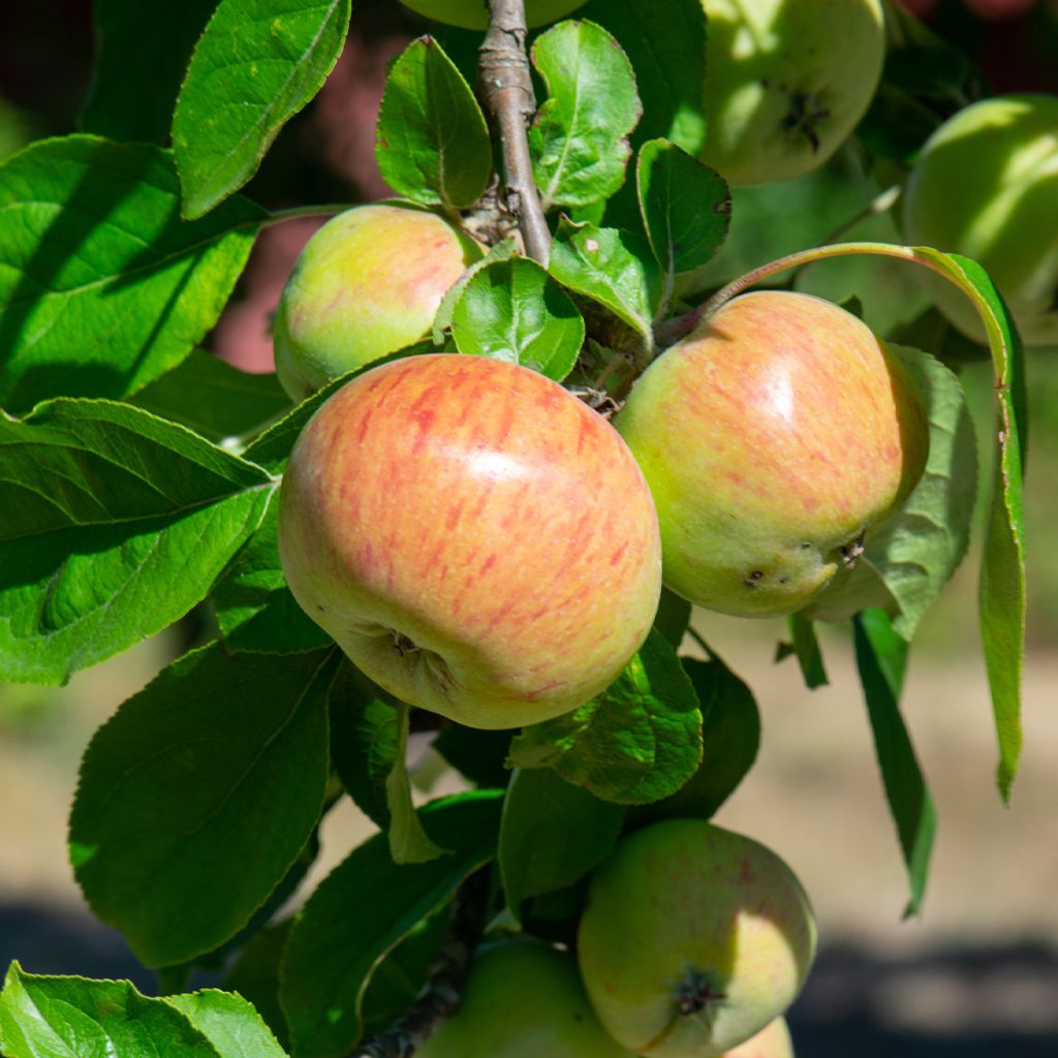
Input: How far away from the viewer does the apple at (470, 537) sit? No need to be exact. Reply in plain English.
Output: Maybe 40 cm.
Input: which one closer to camera, the green leaf at (1001, 514) or the surface at (931, 223)? Reply in plain English.
Output: Going with the green leaf at (1001, 514).
Input: Is the surface at (730, 711) more than 100 cm from where the picture was taken? Yes or no?
Output: no
